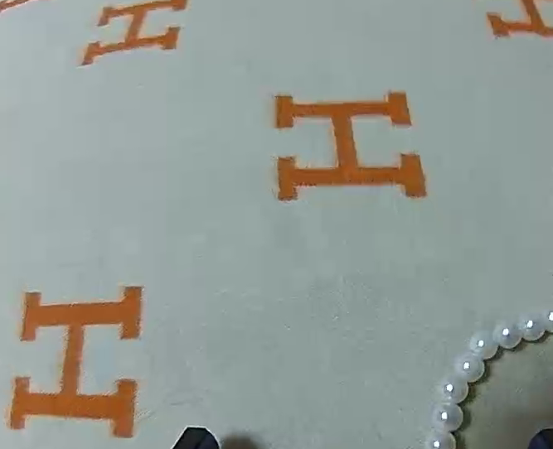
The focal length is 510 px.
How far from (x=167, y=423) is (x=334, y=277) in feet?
0.201

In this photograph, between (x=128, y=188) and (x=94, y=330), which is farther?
(x=128, y=188)

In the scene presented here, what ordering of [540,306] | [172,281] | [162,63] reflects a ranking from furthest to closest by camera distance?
[162,63]
[172,281]
[540,306]

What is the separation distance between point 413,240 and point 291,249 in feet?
0.115

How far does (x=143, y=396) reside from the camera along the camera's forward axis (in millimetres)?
133

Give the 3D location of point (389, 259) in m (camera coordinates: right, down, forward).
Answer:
(0.032, 0.010, 0.141)

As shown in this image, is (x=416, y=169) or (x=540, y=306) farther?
(x=416, y=169)

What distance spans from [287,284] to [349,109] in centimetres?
6.6

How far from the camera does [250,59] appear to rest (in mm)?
190

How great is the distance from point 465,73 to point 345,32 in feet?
0.162

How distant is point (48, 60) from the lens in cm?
21.6

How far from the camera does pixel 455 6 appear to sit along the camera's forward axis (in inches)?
7.57

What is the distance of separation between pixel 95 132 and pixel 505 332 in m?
0.157

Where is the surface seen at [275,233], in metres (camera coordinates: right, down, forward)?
(0.000, 0.003, 0.151)

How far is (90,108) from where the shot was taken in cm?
19.2

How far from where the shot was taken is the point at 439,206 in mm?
147

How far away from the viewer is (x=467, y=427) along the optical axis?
11.5 centimetres

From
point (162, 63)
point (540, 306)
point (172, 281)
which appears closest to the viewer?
point (540, 306)

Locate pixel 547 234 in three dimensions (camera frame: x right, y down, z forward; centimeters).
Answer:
(8.0, 0.1, 13.7)

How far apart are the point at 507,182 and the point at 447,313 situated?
49 mm

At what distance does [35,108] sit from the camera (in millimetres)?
201

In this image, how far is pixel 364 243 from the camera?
145mm

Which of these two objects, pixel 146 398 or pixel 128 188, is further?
pixel 128 188
